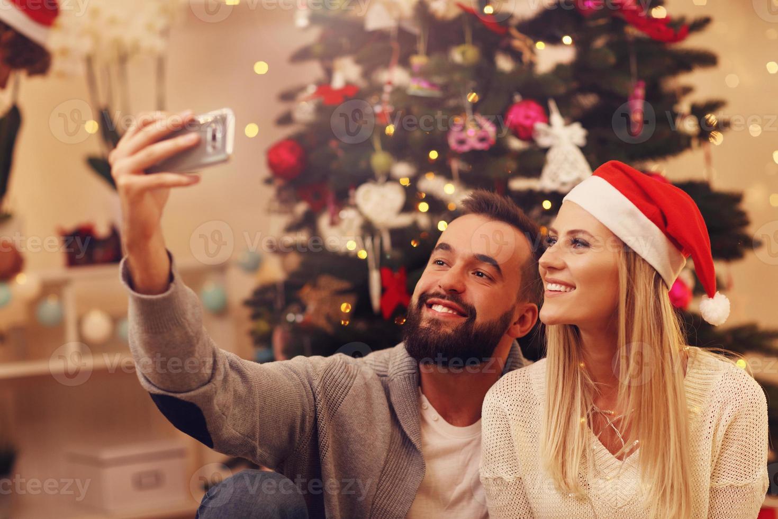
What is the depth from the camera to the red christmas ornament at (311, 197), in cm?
224.8
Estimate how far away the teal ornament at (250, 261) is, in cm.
286.1
